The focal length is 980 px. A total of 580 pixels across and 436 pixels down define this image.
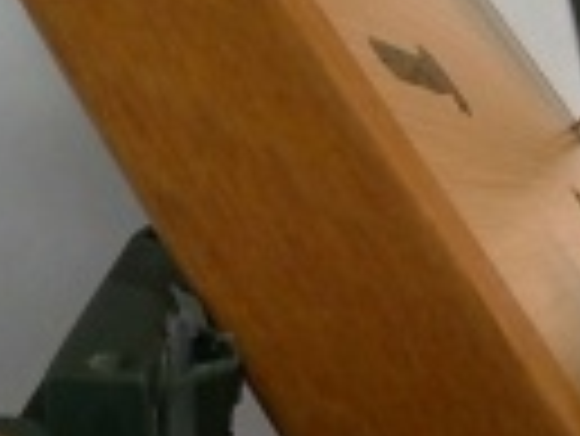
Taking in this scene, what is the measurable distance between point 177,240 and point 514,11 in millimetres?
213

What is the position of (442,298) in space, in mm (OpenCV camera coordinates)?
(11, 6, 70)

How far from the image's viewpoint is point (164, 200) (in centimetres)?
7.8

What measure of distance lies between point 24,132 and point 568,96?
146 mm

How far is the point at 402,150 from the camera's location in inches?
2.88

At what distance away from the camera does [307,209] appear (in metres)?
0.073

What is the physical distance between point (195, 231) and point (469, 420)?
0.083 feet

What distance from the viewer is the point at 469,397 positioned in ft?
0.227

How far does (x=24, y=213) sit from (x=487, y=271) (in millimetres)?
127

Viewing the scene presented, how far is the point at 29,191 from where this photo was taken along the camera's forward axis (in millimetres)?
184

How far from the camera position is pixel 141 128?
3.08 inches

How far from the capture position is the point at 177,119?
0.252 feet

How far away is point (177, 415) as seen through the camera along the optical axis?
0.241 feet

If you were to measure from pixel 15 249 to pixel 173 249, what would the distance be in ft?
0.353

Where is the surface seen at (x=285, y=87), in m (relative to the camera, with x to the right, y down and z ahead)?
(0.000, -0.010, 0.074)

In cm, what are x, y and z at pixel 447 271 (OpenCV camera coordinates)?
(1.1, 0.4, 7.0)

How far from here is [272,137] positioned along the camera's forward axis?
0.074m
